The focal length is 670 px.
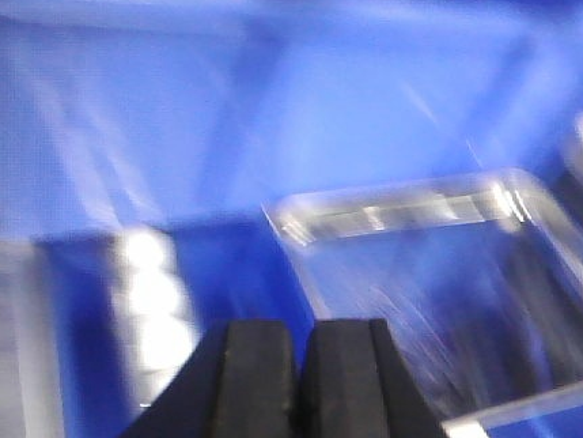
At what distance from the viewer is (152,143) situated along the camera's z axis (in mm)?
353

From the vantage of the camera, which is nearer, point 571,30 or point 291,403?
point 291,403

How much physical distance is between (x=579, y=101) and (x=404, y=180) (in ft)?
0.486

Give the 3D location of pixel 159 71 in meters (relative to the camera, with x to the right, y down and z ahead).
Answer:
(-0.062, -0.069, 0.311)

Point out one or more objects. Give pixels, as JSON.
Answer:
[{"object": "silver tray", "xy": [466, 295]}]

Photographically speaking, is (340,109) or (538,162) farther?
(538,162)

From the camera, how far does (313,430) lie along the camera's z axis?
87mm

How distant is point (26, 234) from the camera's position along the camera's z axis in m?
0.364

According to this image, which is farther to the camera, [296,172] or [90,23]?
[296,172]

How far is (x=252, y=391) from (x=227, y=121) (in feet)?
0.916

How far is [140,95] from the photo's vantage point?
1.047 ft

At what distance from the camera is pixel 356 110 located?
0.394m

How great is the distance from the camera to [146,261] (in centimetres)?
41.2

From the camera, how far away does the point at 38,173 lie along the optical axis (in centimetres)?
33.9

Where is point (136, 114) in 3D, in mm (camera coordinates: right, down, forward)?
(-77, -52, 330)

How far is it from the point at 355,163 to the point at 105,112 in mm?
179

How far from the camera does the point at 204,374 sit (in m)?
0.096

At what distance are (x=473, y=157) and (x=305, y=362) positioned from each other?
422 millimetres
